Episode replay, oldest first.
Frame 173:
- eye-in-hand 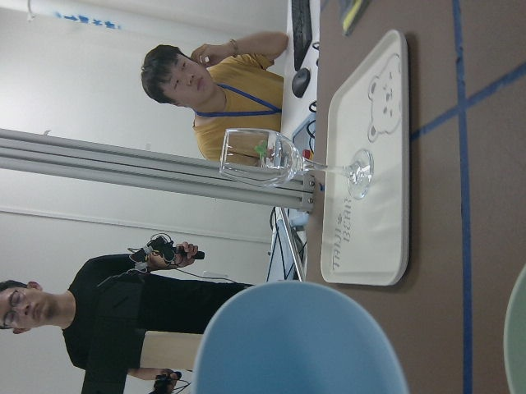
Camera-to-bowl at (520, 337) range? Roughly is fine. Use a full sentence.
From where the picture was taken, the bowl at (520, 337) is about 21 cm away.
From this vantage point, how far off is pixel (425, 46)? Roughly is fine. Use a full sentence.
The distance from the camera to pixel (425, 46) is 43 cm.
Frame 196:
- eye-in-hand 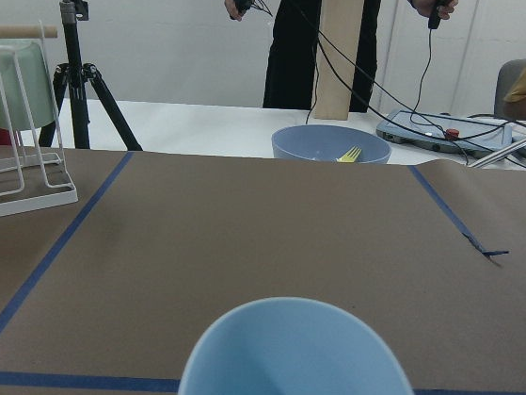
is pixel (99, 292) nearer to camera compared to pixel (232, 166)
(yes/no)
Yes.
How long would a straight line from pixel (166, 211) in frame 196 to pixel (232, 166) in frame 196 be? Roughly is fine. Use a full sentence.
A string stretched from pixel (166, 211) in frame 196 to pixel (232, 166) in frame 196 would measure 15 cm.
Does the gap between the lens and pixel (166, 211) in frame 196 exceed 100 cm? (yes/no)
No.
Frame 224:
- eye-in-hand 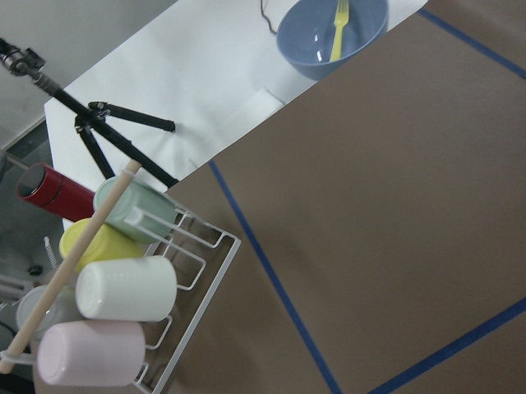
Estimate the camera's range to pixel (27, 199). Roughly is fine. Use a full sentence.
The photo places pixel (27, 199) at a depth of 64 cm.
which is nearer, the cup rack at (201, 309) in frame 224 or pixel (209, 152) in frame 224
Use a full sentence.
Between pixel (209, 152) in frame 224 and the cup rack at (201, 309) in frame 224, the nearer to the camera turns out to be the cup rack at (201, 309) in frame 224.
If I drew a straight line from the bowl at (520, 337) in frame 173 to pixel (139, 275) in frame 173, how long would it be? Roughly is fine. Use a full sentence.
The vector from the bowl at (520, 337) in frame 173 to pixel (139, 275) in frame 173 has a length of 116 cm.
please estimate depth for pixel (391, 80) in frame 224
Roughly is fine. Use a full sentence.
Pixel (391, 80) in frame 224 is at a depth of 54 cm.
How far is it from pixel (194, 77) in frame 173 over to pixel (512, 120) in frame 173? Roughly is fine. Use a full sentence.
Taking depth into account, pixel (194, 77) in frame 173 and pixel (512, 120) in frame 173 are 119 cm apart.
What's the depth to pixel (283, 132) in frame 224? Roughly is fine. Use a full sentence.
The range from the camera to pixel (283, 132) in frame 224 is 57 cm.
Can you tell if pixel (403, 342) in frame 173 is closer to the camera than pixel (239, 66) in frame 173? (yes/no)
Yes.
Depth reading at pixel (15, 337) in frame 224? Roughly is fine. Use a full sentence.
Pixel (15, 337) in frame 224 has a depth from the camera of 37 cm.
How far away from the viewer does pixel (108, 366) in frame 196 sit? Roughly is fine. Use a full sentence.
The distance from the camera to pixel (108, 366) in frame 196 comes out to 28 cm.
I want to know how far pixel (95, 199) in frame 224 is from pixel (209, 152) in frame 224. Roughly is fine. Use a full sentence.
The Euclidean distance from pixel (95, 199) in frame 224 to pixel (209, 152) in frame 224 measures 34 cm.
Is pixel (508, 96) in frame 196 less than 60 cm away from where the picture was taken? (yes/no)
No.
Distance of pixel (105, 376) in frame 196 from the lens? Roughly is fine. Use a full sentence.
From the look of it, pixel (105, 376) in frame 196 is 27 cm from the camera.
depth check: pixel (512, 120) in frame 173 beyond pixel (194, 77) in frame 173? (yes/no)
No.
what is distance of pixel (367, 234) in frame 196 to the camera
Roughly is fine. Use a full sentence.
The distance between the lens and pixel (367, 234) in frame 196 is 45 cm.
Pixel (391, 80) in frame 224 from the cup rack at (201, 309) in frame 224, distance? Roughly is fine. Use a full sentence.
Measured in 3D, the distance from pixel (391, 80) in frame 224 to the cup rack at (201, 309) in frame 224 is 41 cm.
